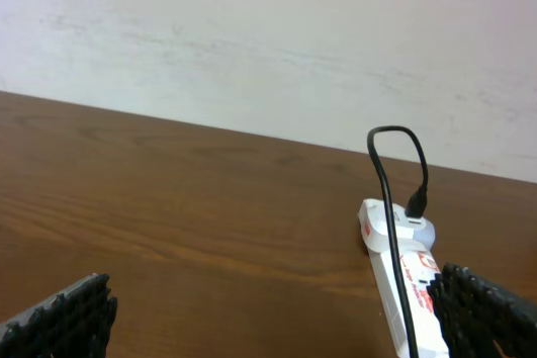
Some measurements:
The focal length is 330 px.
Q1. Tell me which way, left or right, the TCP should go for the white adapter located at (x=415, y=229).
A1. right

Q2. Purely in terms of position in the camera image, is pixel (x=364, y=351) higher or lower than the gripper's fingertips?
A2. lower

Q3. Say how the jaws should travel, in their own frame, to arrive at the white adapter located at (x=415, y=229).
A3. right: 6.0 inches / down: 4.3 inches / forward: 8.2 inches

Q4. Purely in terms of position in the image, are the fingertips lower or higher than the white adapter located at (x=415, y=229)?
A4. lower

